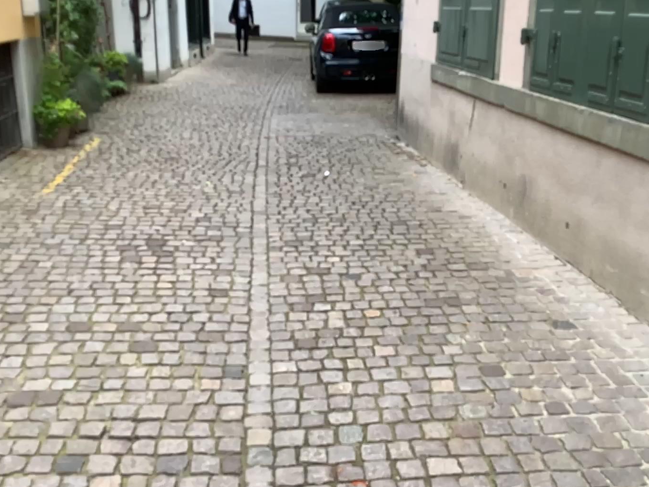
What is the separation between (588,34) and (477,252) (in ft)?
4.46

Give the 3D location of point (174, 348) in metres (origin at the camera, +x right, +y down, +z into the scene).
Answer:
(-0.64, 0.45, 3.22)

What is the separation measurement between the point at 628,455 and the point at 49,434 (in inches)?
75.8

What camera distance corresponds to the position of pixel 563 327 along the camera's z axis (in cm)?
339

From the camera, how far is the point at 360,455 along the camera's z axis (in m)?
2.48

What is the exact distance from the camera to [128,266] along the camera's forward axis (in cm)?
416

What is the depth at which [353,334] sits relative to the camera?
3.35 meters

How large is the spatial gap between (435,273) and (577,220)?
2.68 ft

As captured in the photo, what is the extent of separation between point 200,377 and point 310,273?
1.24 metres

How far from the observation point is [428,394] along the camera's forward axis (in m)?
2.84

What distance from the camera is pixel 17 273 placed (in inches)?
159

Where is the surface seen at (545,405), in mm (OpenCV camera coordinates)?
(809, 592, 2751)

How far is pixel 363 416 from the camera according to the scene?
8.88 ft

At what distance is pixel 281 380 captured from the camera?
2978mm

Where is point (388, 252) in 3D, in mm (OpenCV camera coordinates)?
(383, 52, 4444)

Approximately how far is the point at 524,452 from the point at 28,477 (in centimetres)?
159

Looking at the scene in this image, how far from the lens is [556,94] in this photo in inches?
167
